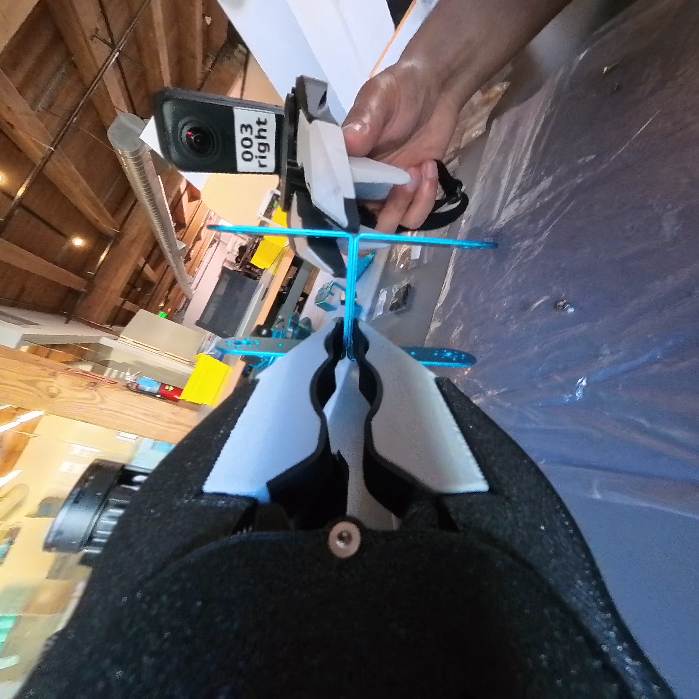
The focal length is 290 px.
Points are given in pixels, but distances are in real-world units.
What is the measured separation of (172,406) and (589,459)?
8.512 feet

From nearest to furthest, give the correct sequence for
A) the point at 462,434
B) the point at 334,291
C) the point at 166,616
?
the point at 166,616 < the point at 462,434 < the point at 334,291

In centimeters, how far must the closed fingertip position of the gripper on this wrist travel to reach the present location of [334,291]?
33.6

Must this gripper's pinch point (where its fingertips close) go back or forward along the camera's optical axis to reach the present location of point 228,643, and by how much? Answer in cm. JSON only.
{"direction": "back", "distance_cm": 11.2}

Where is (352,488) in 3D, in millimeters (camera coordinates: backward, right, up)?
(-244, 3, -116)

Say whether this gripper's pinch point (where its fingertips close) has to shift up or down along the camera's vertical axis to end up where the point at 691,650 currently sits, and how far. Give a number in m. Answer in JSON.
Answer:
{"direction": "down", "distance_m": 0.101}

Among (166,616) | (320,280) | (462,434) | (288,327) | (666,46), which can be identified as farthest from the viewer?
(320,280)

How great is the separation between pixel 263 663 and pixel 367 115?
0.765 ft

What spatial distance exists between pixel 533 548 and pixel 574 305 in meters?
0.142

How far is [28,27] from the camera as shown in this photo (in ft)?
8.758

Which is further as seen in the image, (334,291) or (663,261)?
(334,291)

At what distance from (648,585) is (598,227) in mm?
160

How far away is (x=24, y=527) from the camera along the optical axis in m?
3.187

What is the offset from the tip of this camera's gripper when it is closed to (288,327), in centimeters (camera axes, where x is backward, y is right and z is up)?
(-18.5, -7.0, 1.1)

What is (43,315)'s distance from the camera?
14.612 ft

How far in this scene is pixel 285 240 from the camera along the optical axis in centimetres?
142.8

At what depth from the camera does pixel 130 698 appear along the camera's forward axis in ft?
0.120

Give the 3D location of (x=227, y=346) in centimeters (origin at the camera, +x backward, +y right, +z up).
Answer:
(-14.7, -6.1, 0.2)

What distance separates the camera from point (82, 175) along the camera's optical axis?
158.56 inches

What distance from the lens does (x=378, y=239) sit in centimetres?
13.6

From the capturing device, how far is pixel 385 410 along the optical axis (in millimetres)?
83

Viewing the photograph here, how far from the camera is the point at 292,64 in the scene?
1.266 ft

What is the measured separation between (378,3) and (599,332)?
0.759 metres

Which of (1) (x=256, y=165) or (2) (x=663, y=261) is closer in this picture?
(2) (x=663, y=261)

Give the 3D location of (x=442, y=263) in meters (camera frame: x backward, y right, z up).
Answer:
(-0.267, 0.084, 0.078)

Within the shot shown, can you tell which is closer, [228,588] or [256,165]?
[228,588]

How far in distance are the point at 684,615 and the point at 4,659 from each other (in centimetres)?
564.5
